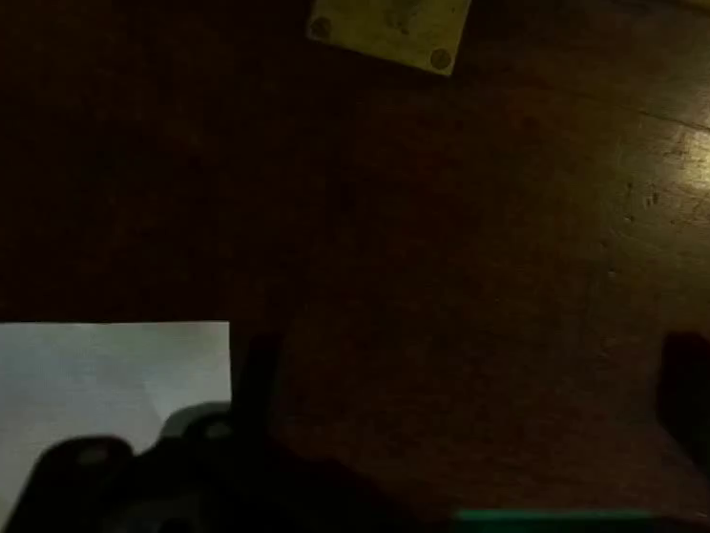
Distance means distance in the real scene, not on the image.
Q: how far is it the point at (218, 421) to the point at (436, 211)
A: About 27.5 centimetres
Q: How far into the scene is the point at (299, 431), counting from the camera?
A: About 39.7 centimetres
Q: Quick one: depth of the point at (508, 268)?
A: About 38.0 centimetres
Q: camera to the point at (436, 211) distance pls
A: About 37.6 centimetres
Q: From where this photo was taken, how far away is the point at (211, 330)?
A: About 38.6 centimetres
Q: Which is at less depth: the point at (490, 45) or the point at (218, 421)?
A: The point at (218, 421)
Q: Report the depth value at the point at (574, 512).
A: About 40.2 centimetres
